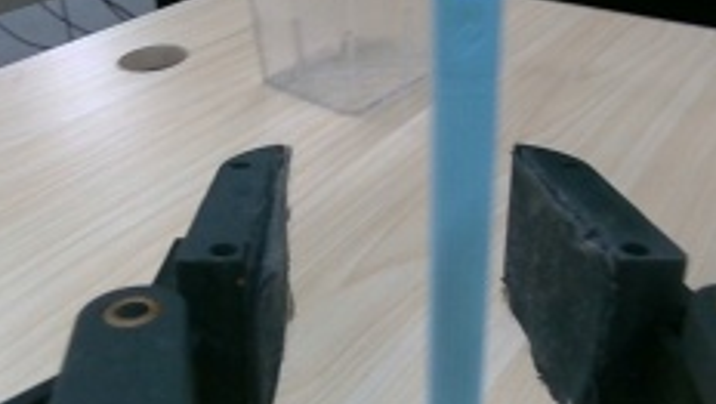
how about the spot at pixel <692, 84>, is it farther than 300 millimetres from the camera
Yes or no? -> Yes
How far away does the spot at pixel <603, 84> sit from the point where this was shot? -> 41.1 centimetres
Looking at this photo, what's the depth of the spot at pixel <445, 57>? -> 10.2 centimetres
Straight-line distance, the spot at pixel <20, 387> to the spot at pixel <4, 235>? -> 9.5 centimetres
